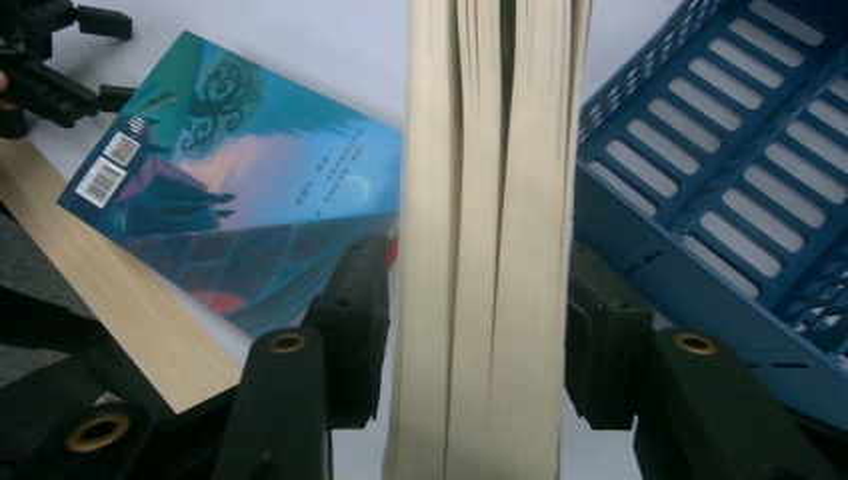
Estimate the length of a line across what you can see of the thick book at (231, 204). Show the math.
Physical size ≈ 16.7 cm
Opposite edges: (175, 285), (312, 90)
Size in pixels = √((312 − 175)² + (285 − 90)²) = 238 px
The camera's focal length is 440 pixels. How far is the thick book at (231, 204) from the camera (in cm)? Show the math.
Distance from the camera = focal length × physical size ÷ size in pixels = 440 × 16.7 ÷ 238 = 30.9 cm
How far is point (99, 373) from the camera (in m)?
0.45
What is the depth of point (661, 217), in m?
0.30
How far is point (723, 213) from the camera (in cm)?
29.8
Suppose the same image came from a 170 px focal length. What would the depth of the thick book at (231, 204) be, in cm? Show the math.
Distance from the camera = focal length × physical size ÷ size in pixels = 170 × 16.7 ÷ 238 = 11.9 cm
